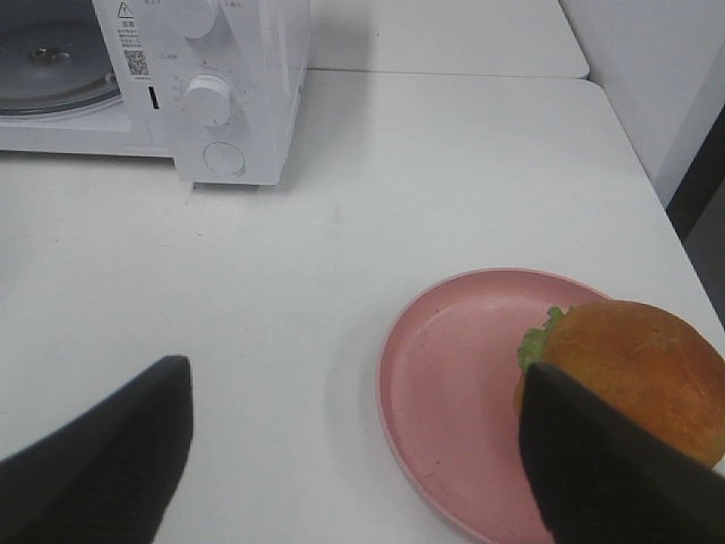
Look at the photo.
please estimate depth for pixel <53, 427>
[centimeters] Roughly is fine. 36
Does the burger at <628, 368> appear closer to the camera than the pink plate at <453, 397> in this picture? yes
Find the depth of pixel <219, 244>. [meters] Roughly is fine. 0.48
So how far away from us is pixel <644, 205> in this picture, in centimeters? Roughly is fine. 52
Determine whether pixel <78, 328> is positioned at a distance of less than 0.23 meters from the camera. no
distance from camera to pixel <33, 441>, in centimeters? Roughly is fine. 35
